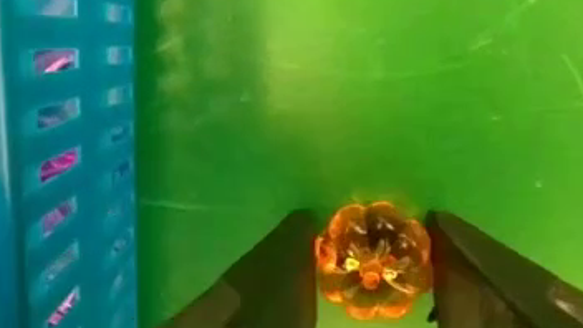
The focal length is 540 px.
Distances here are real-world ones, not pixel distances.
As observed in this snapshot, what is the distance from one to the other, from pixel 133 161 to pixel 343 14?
0.164 feet

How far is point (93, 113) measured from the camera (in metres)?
0.087

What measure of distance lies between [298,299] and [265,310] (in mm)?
11

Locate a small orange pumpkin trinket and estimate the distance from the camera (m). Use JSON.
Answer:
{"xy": [373, 259], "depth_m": 0.097}

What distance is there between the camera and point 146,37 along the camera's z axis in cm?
10.6

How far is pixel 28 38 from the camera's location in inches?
2.65

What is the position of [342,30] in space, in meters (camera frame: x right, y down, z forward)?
(0.010, -0.025, 0.099)

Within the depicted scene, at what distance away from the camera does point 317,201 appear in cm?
10.6

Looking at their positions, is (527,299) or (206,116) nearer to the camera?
(527,299)

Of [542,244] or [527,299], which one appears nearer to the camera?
[527,299]

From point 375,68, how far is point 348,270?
0.038 metres

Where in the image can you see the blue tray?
(38, 91)

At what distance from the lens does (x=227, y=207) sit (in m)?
0.109

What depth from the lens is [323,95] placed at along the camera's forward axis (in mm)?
102

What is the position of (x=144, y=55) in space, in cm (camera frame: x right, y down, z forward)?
(-2.9, -2.1, 10.7)

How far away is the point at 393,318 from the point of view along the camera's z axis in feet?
0.356

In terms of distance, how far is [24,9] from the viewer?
6.6 centimetres

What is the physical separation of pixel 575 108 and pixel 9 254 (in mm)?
93
